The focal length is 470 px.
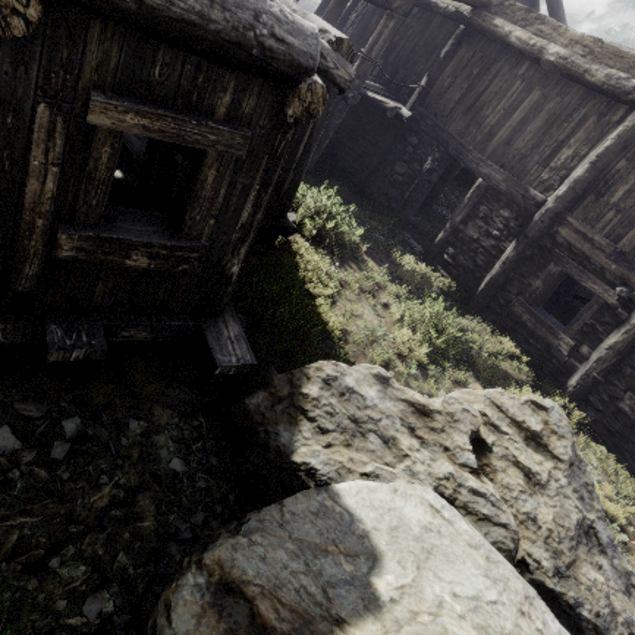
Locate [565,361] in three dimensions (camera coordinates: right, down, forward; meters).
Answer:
(4.53, 0.74, 9.26)

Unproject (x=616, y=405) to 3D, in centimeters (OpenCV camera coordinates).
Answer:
(507, 143, 873)

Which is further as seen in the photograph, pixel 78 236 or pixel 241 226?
pixel 241 226

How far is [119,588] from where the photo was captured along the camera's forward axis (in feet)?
11.3

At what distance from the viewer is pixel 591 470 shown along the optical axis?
7.82 m

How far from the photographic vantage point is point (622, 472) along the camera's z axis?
836 centimetres

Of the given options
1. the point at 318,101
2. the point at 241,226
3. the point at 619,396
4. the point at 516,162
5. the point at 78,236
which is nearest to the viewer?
the point at 78,236

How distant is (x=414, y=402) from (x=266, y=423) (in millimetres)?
1493

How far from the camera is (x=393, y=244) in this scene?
1134 cm

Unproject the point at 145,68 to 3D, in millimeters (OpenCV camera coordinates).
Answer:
(-1226, -1785, 3082)

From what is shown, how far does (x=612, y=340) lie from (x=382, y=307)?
156 inches

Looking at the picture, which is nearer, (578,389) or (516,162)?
(578,389)

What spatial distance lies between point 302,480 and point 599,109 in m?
9.02

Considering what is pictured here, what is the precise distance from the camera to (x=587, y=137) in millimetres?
9148

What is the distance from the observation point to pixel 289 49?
137 inches

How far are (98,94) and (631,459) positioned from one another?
951 cm

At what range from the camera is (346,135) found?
45.7 feet

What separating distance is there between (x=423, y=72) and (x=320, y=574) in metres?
12.2

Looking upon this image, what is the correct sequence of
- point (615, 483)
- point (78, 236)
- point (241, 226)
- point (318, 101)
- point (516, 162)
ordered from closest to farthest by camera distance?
1. point (78, 236)
2. point (318, 101)
3. point (241, 226)
4. point (615, 483)
5. point (516, 162)

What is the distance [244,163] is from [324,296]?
4011 millimetres

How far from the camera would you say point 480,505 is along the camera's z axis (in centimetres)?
451

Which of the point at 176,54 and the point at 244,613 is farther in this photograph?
the point at 176,54

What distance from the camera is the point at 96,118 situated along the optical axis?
119 inches
